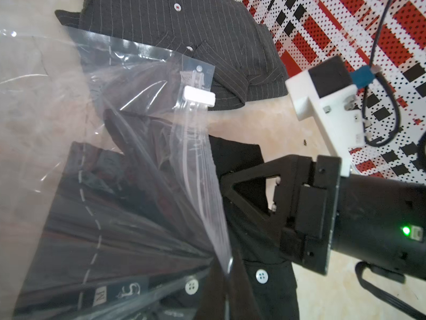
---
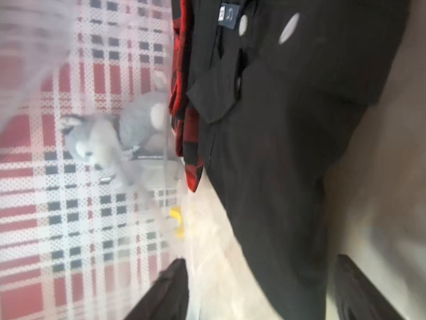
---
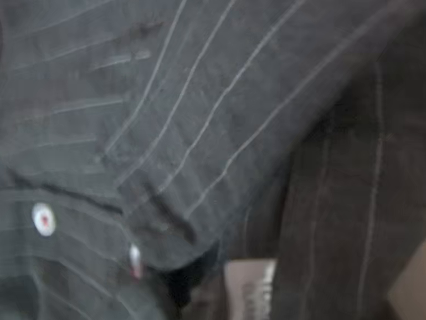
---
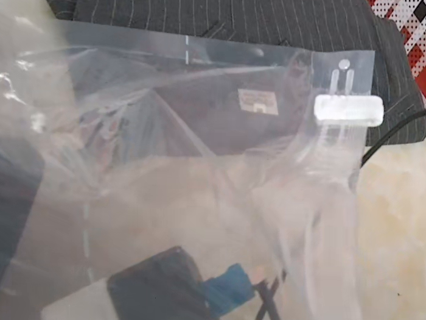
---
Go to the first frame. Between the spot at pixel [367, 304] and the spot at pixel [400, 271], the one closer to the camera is the spot at pixel [400, 271].
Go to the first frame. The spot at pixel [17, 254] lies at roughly 15 cm from the camera.
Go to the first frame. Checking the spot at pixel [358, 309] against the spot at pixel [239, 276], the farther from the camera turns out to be the spot at pixel [358, 309].
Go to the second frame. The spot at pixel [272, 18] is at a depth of 12 cm.
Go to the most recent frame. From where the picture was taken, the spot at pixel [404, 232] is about 34 cm away.
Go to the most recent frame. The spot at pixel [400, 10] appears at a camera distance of 53 cm.
